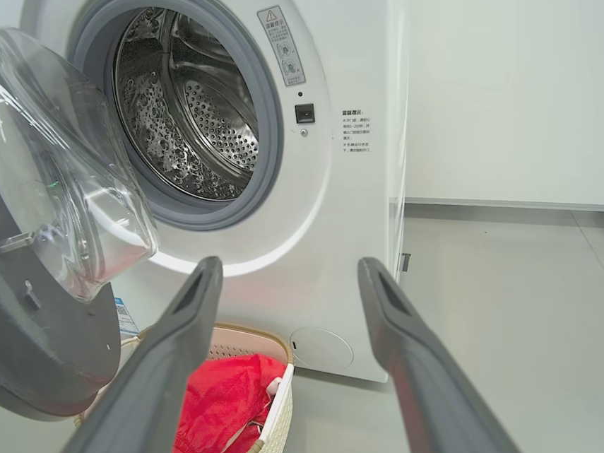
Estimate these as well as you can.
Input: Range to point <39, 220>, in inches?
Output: 10 in.
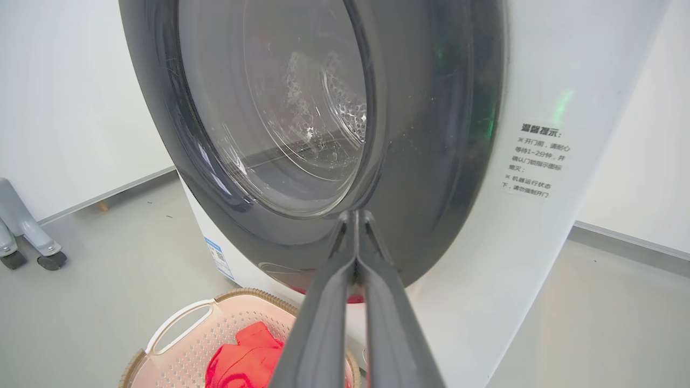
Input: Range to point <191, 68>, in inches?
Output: 13 in.
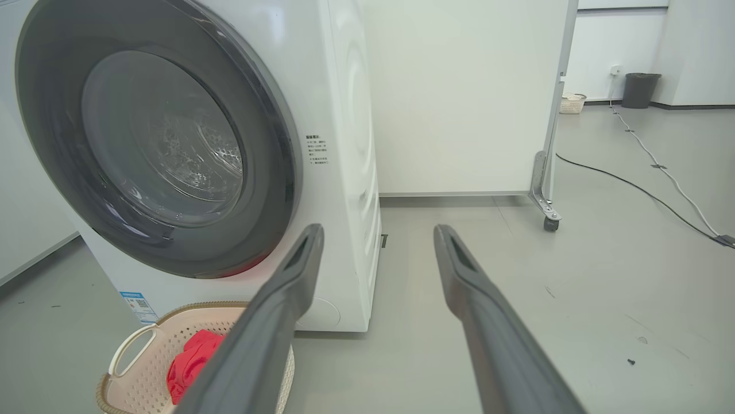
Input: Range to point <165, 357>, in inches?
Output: 21 in.
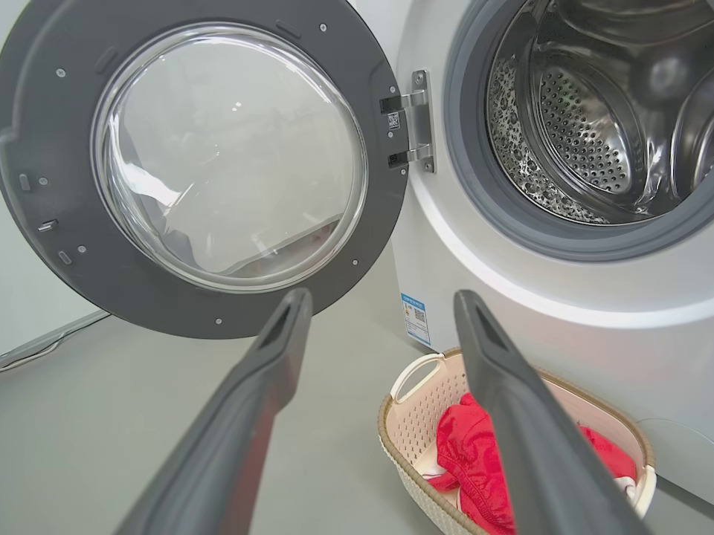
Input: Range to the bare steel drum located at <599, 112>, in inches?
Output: 25 in.
